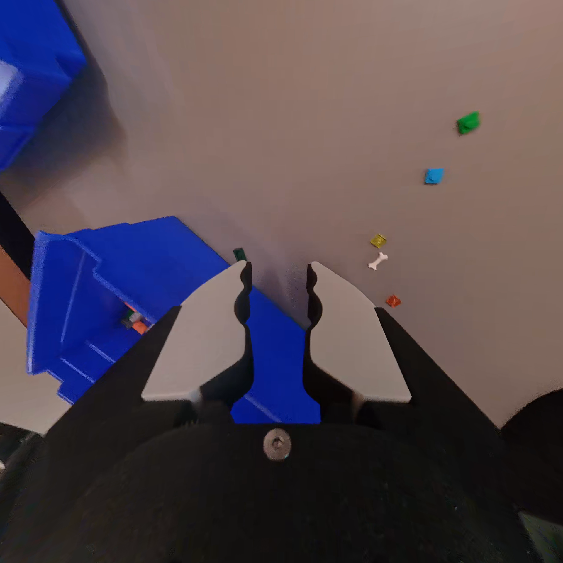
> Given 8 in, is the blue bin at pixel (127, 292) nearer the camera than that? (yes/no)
yes
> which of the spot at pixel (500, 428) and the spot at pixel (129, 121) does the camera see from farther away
the spot at pixel (500, 428)
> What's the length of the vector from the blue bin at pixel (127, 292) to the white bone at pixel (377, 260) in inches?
6.7 in
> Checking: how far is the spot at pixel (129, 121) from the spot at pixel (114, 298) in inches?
7.0 in
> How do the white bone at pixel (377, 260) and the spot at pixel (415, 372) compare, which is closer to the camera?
the spot at pixel (415, 372)
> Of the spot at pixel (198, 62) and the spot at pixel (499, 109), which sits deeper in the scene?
the spot at pixel (198, 62)
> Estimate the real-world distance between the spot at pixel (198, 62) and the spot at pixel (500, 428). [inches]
15.5 in
